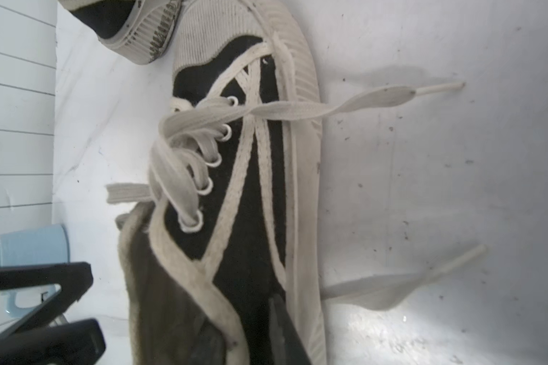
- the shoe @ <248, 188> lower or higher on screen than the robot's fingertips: higher
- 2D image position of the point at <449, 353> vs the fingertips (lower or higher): lower
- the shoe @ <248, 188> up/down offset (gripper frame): 1.4 in up
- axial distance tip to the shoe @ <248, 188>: 1.0 in
